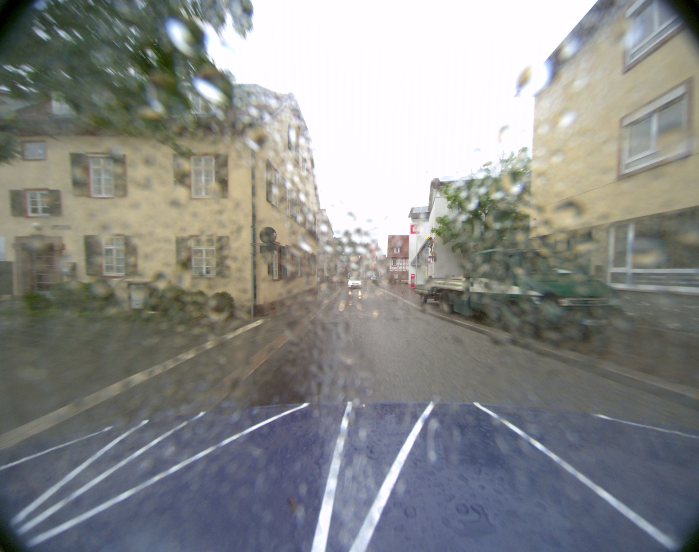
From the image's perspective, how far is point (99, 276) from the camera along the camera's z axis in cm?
916

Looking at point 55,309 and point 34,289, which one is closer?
point 55,309

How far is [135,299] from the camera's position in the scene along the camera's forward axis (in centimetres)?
718

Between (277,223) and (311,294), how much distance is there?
7768mm

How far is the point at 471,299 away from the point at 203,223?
964cm

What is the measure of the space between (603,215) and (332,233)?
172ft

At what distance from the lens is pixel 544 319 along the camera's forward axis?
5146 mm

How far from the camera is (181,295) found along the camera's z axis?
28.3 ft

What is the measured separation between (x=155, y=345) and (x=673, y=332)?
13.0 m

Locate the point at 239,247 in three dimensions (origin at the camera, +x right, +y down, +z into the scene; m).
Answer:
(-4.03, -1.13, 8.88)

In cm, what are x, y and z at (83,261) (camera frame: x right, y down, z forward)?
(-985, -64, 904)

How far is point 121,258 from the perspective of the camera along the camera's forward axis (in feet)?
30.4

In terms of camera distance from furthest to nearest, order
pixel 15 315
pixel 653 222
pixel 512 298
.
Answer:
pixel 653 222, pixel 15 315, pixel 512 298

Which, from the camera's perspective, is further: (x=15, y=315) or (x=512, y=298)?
(x=15, y=315)

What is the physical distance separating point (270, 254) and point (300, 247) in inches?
251

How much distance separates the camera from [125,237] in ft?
29.5

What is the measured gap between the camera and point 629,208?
7395mm

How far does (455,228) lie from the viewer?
17239 mm

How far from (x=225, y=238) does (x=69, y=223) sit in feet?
19.5

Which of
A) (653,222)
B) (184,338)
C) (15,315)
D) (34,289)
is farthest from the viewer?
(34,289)

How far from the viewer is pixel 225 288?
29.3 ft

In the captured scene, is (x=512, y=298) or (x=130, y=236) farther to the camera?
(x=130, y=236)

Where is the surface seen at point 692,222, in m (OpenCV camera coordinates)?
(11.15, -1.84, 8.00)
